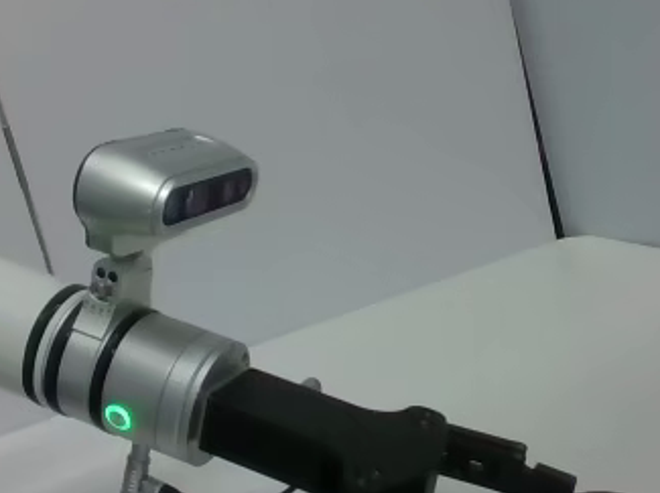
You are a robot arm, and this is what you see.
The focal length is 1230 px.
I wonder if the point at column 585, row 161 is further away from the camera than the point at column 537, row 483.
yes
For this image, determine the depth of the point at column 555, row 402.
69.5 cm
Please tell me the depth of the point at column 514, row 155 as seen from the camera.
101.4 cm
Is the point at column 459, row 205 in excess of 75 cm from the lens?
yes
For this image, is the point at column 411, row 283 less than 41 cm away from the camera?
no
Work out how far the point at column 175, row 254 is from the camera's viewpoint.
90.8 cm
